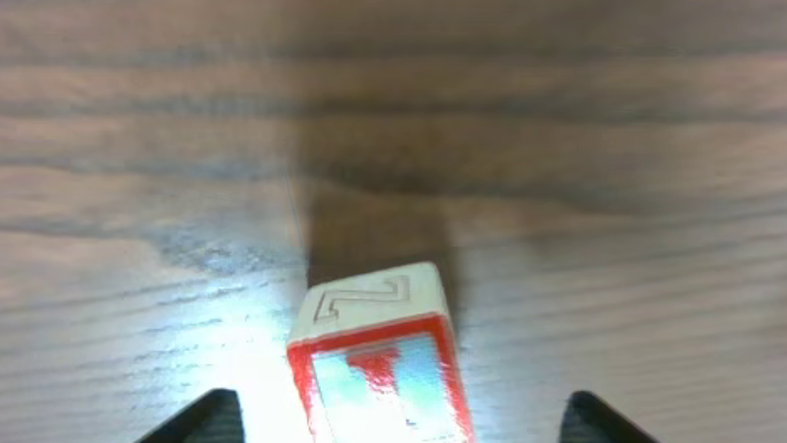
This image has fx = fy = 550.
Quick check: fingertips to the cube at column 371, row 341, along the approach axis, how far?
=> 0.7 cm from the fingertips.
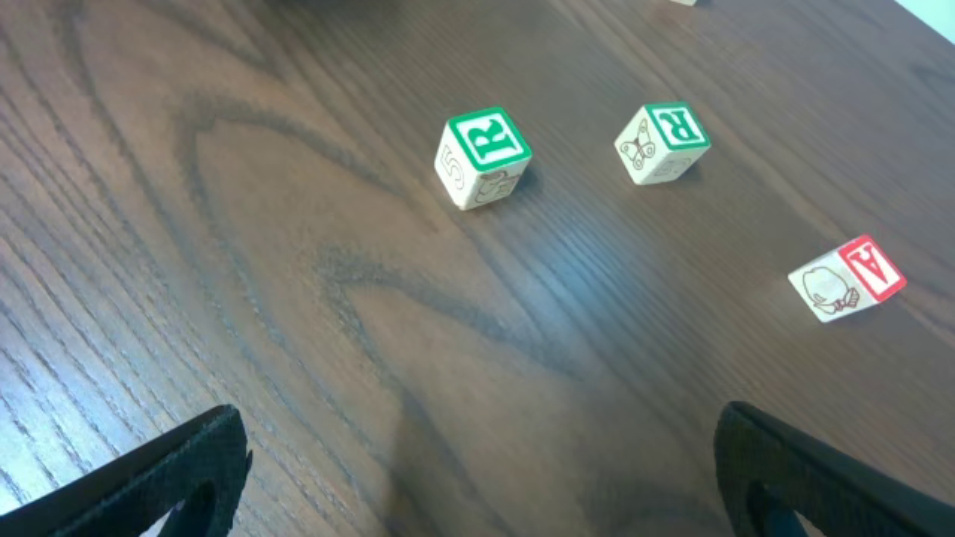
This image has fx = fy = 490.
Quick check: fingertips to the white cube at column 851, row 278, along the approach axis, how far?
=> 13.7 cm from the fingertips.
